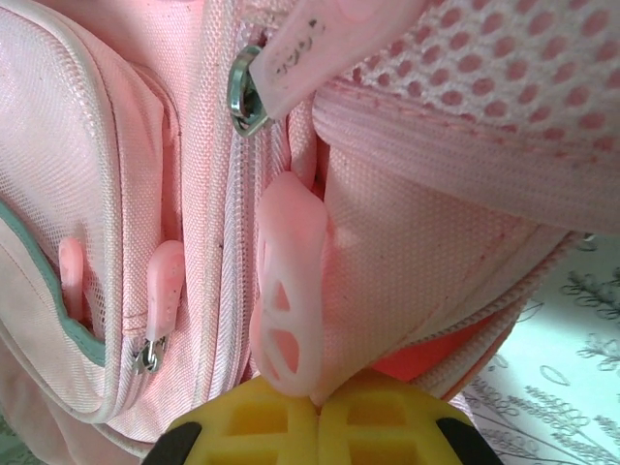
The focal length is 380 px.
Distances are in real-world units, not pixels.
What is the Euclidean distance between the spot at x=44, y=17 and the spot at x=459, y=249?
4.3 inches.
In this picture, how far from the camera is the spot at x=44, y=17?
3.6 inches.
Depth reading at the spot at x=231, y=142?
3.0 inches.
Judging from the image, how far is the spot at x=59, y=154 from the spot at x=397, y=364?
4.2 inches.
I'm trying to figure out if the spot at x=21, y=124 or the spot at x=397, y=364 is closer to the camera. Which?
The spot at x=397, y=364.
How far back from the spot at x=369, y=280 is the spot at x=59, y=154 along the optical axis?
1.6 inches.
What depth does the camera see the spot at x=459, y=249 at?
2.4 inches.
